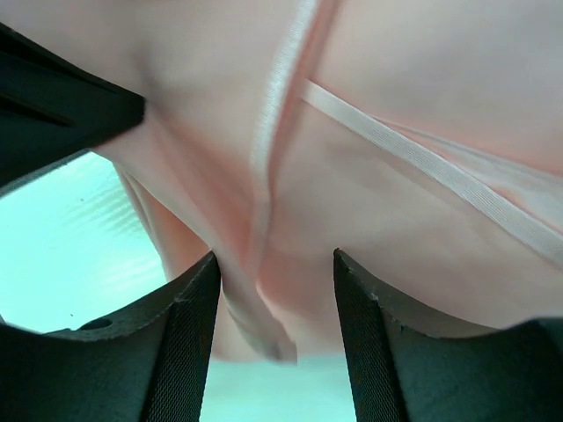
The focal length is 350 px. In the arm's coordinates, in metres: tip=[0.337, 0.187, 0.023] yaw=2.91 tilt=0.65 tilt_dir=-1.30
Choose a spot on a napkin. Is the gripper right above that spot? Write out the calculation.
Napkin: at (396, 211)
Where the gripper would land: (284, 249)
Offset right in the picture ≈ 0.047 m
Offset up in the picture ≈ 0.023 m
Picture right, in the arm's axes = (cos(yaw), sin(yaw)) = (cos(2.91), sin(2.91)) = (-0.973, 0.230)
Picture up, in the arm's axes = (-sin(yaw), cos(yaw)) = (-0.230, -0.973)
Move = offset right × picture right + offset up × picture up = 0.047 × (-0.973, 0.230) + 0.023 × (-0.230, -0.973) = (-0.051, -0.012) m
Goal = tip + move = (0.337, 0.187) + (-0.051, -0.012) = (0.286, 0.175) m
Length of the move = √((-0.051)² + (-0.012)²) = 0.052 m
Lined up (within 0.02 m)? 0.052 ≥ 0.02, so no
